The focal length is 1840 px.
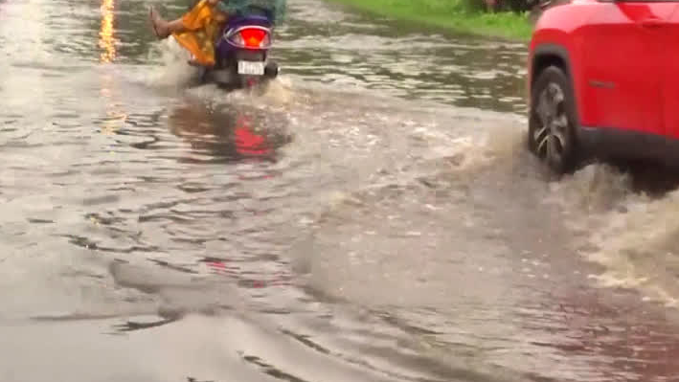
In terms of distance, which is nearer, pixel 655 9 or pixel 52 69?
pixel 655 9

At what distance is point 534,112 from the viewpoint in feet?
38.8

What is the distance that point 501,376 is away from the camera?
6.65m

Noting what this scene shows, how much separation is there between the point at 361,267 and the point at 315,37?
16049 millimetres

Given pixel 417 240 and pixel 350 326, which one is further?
pixel 417 240

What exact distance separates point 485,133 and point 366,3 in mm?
20486

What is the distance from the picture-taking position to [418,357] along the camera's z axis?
692 centimetres

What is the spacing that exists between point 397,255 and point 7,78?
914 cm

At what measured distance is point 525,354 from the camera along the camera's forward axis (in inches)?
276

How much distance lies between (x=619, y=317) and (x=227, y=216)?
296 centimetres

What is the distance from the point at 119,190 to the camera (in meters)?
10.8

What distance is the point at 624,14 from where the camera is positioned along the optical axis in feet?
33.8

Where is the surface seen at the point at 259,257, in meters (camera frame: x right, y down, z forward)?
(-0.39, 0.32, 8.88)

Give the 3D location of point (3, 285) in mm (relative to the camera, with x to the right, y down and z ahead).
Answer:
(-1458, 411, 8060)

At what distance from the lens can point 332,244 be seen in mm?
9154

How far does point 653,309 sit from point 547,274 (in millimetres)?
867

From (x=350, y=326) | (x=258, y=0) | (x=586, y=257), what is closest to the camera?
(x=350, y=326)

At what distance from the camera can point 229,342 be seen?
7.13 m

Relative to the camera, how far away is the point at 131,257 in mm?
8770

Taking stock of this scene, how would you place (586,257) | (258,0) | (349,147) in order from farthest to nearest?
(258,0)
(349,147)
(586,257)

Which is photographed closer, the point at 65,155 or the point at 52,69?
the point at 65,155

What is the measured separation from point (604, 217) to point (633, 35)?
102 cm

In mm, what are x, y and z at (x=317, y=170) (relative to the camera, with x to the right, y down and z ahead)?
(-139, -127, 11674)
